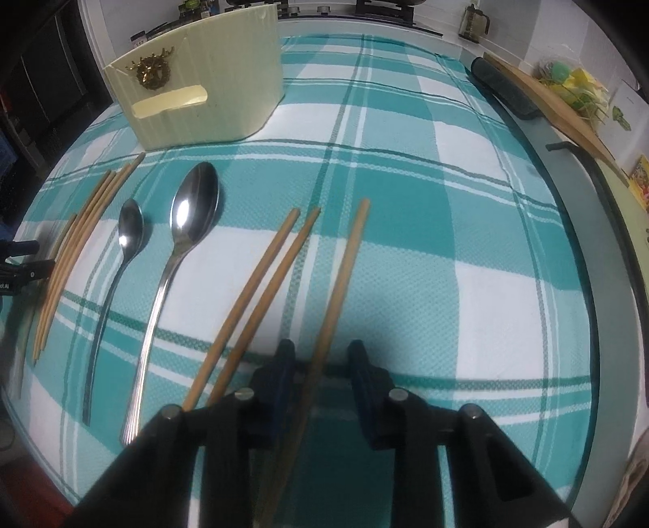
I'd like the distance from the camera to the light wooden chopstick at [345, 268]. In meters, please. The z-distance from the camera to the light wooden chopstick at [345, 268] is 0.143 m.
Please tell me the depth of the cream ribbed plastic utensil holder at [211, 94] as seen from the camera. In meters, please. The camera sees the cream ribbed plastic utensil holder at [211, 94] at a depth of 0.147 m.
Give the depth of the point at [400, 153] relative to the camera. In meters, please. The estimated depth of the point at [400, 153] from the camera is 0.185 m.
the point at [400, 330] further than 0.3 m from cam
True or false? False
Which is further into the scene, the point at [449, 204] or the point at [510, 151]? When the point at [449, 204] and the point at [510, 151] are compared by camera distance, the farther is the point at [510, 151].
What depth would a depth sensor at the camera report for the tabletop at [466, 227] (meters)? Measured from the camera, the tabletop at [466, 227] is 0.155 m away.
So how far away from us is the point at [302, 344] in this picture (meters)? The picture puts the point at [302, 344] at a depth of 0.127 m.
